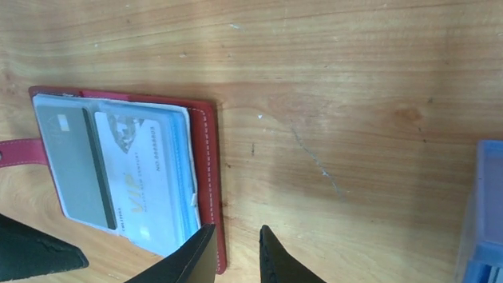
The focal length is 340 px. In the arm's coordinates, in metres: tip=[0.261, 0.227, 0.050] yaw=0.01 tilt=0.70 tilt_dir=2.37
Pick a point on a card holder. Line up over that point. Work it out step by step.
Card holder: pixel (22, 151)
Going straight down, the gripper lands at: (272, 204)
Offset right in the picture: about -0.211 m
Offset up in the picture: about 0.000 m
Picture right, in the arm's axes = (cos(yaw), sin(yaw)) = (cos(0.01), sin(0.01)) = (1.000, 0.010)
Picture up, in the arm's axes = (-sin(yaw), cos(yaw)) = (-0.010, 1.000)
Move = offset right * picture right + offset up * picture up = -0.211 * (1.000, 0.010) + 0.000 * (-0.010, 1.000) = (-0.211, -0.002) m
New position = tip + move = (0.261, 0.227) + (-0.211, -0.002) = (0.050, 0.225) m
Length of the move = sqrt((-0.211)^2 + (-0.002)^2) = 0.211 m
Lined up before moving (within 0.02 m)? 0.211 >= 0.02, so no
